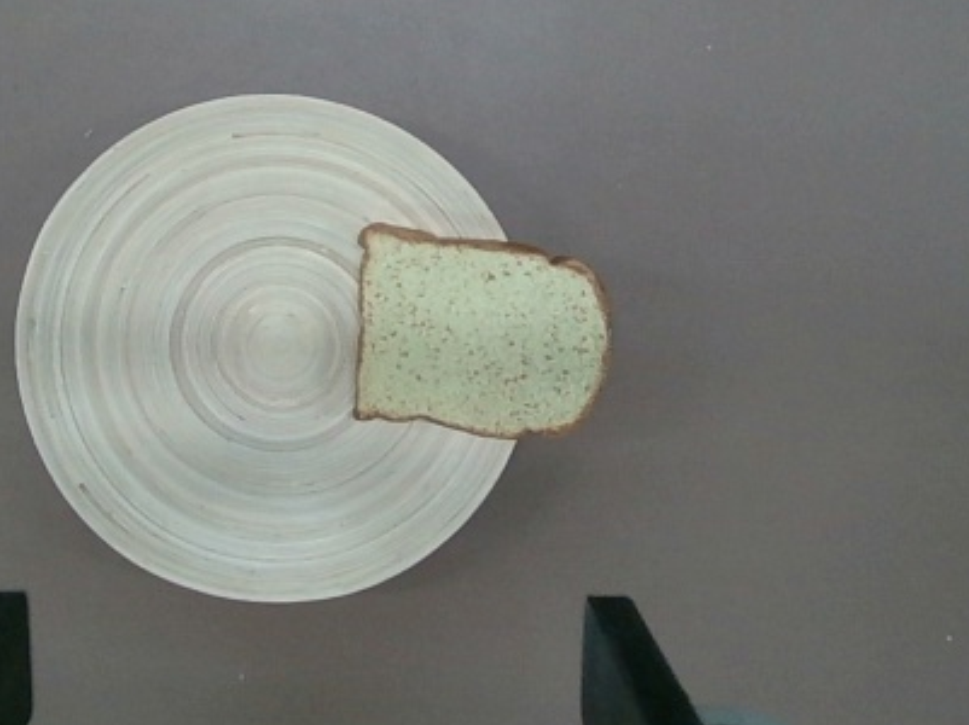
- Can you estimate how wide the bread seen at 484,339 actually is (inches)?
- 5.5 inches
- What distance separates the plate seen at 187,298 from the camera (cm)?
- 56.2 centimeters
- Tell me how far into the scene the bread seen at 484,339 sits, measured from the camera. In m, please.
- 0.521 meters
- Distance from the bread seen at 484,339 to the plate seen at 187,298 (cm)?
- 17.9 centimeters
